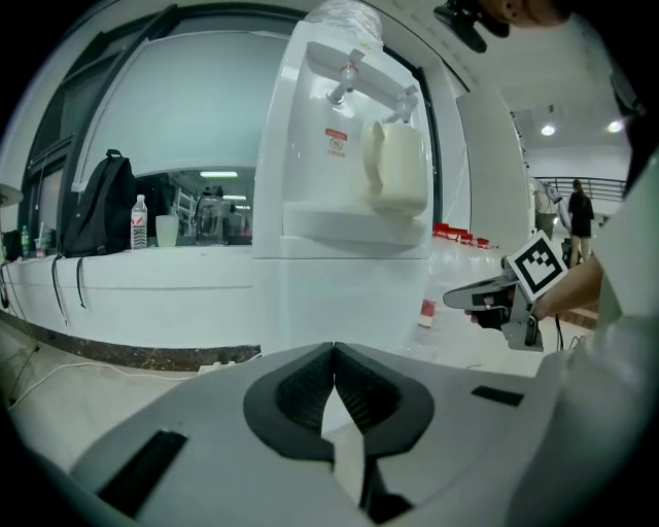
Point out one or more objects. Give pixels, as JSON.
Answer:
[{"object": "backpack", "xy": [99, 201]}, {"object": "white water dispenser", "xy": [340, 124]}]

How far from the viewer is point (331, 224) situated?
155 mm

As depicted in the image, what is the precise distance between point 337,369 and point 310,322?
85 millimetres

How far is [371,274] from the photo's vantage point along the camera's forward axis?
0.20 m

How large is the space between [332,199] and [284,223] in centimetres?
8.0

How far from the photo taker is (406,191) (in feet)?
0.43

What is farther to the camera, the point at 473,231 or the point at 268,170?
the point at 473,231

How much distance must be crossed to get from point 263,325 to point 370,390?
13.1cm

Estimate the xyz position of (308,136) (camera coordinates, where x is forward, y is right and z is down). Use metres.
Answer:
(0.168, -0.030, -0.166)

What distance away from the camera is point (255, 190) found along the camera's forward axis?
0.14m

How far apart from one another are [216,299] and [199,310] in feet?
0.21

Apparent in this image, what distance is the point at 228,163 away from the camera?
59.3 cm

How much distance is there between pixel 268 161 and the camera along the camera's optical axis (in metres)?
0.13

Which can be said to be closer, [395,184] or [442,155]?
[395,184]

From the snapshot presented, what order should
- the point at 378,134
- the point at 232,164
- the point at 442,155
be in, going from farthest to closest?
the point at 442,155, the point at 232,164, the point at 378,134

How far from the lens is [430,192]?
0.25 meters

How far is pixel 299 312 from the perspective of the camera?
170 millimetres

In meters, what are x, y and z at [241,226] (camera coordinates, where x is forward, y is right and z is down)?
(0.653, -0.417, -0.173)
